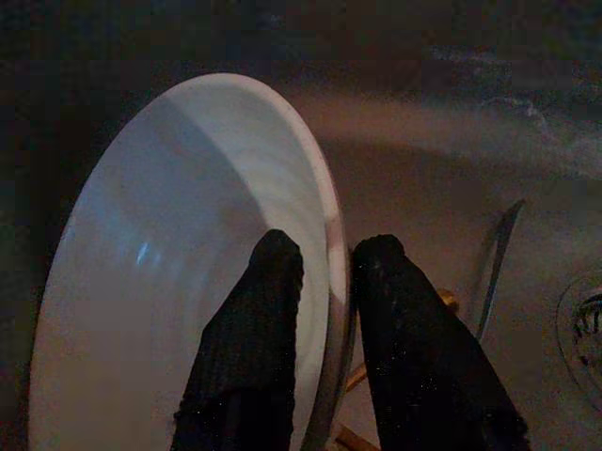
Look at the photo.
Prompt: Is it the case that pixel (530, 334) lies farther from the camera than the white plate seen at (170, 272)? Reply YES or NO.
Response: YES

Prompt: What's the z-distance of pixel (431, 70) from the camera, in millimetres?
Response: 252 mm

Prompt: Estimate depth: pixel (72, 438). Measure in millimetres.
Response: 143 mm

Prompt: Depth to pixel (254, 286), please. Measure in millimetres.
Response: 76 mm

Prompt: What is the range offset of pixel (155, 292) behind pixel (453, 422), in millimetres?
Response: 122 mm

